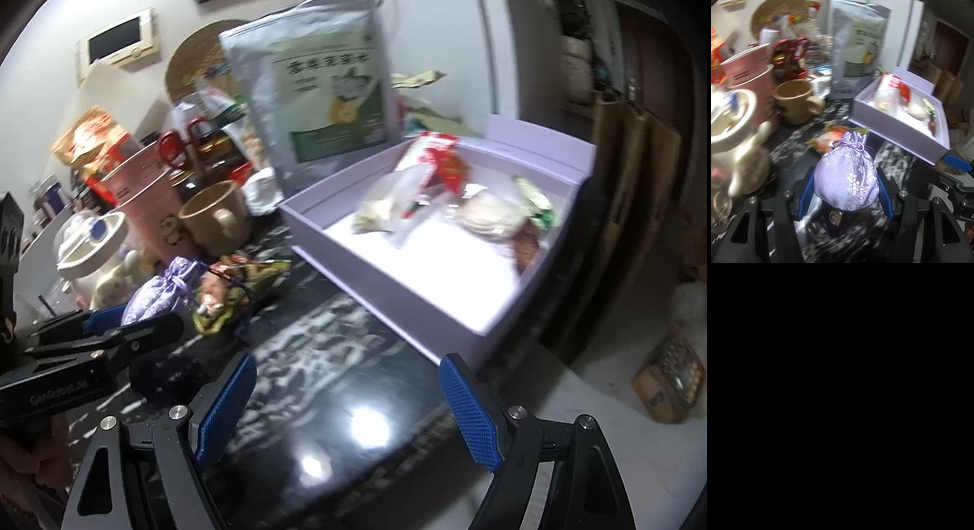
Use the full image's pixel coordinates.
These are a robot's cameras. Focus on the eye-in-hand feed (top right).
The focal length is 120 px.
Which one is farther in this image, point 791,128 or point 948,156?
point 791,128

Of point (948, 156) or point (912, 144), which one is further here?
point (912, 144)

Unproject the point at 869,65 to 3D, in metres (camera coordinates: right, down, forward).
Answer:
(0.072, -0.183, 0.307)

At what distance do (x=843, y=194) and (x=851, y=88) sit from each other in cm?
29.1

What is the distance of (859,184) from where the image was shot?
3.59 inches

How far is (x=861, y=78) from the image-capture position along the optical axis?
32.0 centimetres

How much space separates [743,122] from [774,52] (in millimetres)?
146

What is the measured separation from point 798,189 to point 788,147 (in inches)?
6.23

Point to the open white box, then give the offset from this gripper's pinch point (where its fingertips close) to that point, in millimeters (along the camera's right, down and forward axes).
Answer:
(897, 129), offset (105, -45, 95)

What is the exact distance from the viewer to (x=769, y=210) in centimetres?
5.9

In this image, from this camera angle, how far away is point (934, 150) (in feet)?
0.644

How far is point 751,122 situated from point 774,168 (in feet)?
0.388

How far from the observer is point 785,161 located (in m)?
0.200

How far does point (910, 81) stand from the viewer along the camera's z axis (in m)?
0.504

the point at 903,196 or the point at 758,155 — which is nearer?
the point at 903,196

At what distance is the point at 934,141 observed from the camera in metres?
0.187

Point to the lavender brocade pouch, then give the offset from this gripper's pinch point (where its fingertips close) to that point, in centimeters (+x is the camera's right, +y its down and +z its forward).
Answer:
(847,174), offset (0.2, -0.7, -3.4)

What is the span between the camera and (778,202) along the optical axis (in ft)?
0.205

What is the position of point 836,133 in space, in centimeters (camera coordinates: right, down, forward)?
(-0.9, 0.3, 19.0)
